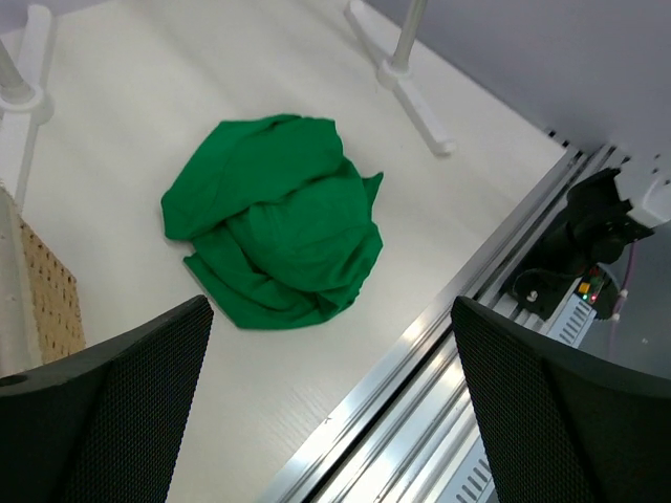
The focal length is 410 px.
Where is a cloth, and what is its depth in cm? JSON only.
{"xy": [271, 204], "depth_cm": 44.7}
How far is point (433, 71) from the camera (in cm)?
72.6
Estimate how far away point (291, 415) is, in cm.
41.5
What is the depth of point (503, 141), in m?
0.671
